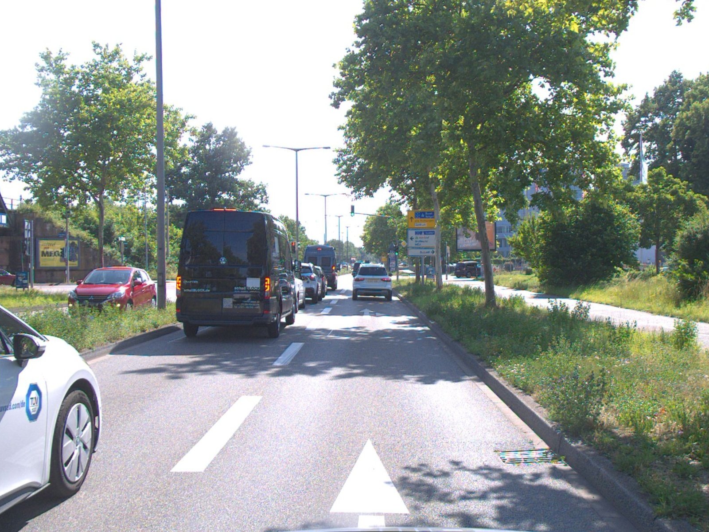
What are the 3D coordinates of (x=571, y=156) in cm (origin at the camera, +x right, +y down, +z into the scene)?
(603, -289, 1964)

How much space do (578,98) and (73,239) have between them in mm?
61703

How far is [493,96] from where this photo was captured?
17511 mm

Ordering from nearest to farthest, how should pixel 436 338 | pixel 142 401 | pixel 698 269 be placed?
pixel 142 401 → pixel 436 338 → pixel 698 269

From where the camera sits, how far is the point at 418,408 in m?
7.86

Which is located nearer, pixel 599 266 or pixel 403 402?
pixel 403 402

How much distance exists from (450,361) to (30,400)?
8.37 metres

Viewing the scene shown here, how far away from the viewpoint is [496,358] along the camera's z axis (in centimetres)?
1023

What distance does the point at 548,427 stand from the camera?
6.59 meters

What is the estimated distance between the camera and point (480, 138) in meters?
19.7

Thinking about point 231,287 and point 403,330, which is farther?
point 403,330

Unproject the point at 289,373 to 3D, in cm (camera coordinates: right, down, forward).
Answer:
(-93, 147, 1031)

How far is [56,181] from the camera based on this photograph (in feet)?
129

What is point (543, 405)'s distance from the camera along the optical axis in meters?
6.88

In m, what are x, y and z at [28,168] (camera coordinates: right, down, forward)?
(-17.44, -4.95, 38.87)

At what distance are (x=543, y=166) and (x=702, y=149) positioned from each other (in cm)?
5443

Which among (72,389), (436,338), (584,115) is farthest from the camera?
(584,115)

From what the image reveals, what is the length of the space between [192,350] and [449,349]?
187 inches

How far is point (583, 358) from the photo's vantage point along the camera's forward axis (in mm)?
10084

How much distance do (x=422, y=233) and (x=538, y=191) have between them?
93.2 ft

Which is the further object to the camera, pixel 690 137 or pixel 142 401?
pixel 690 137

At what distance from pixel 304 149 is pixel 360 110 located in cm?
3441

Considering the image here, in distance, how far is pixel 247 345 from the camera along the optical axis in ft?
45.3
